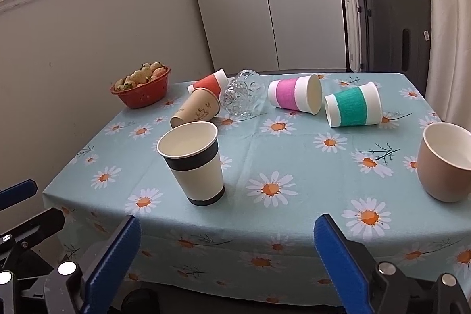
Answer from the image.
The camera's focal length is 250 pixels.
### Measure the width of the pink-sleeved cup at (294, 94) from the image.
64 millimetres.

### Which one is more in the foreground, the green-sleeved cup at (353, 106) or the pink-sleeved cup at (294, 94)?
The green-sleeved cup.

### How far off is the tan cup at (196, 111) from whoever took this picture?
456 millimetres.

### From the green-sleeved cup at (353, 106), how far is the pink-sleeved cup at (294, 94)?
114 millimetres.

